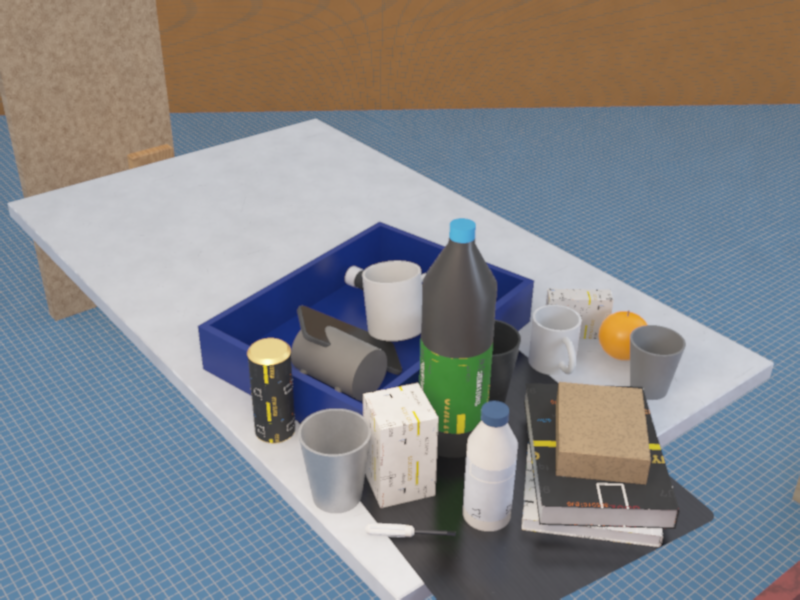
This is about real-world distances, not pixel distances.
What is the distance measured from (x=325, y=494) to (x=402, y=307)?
0.326m

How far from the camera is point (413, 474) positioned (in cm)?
112.6

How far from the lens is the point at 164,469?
254.8cm

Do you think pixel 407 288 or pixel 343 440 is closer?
pixel 343 440

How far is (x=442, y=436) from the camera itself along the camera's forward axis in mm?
1199

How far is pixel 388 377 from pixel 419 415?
0.260m

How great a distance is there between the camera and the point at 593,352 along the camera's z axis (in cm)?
141.1

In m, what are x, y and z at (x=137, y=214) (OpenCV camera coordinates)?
(-0.484, -0.158, 1.765)

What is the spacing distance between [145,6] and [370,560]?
226.2 centimetres

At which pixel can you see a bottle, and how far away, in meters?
(490,470), 1.058 meters

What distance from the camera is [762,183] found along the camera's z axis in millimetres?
4080

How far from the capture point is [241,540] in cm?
233.8

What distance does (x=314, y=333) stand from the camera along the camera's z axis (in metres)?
1.290

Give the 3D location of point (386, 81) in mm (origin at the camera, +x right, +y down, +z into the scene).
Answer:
(-66, -1066, 4669)

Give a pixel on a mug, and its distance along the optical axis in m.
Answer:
(554,344), 1.336 m

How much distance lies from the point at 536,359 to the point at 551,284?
241 millimetres

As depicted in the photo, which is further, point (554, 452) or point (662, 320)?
point (662, 320)

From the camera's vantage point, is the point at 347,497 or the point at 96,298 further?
the point at 96,298

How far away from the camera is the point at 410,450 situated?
1.104 meters
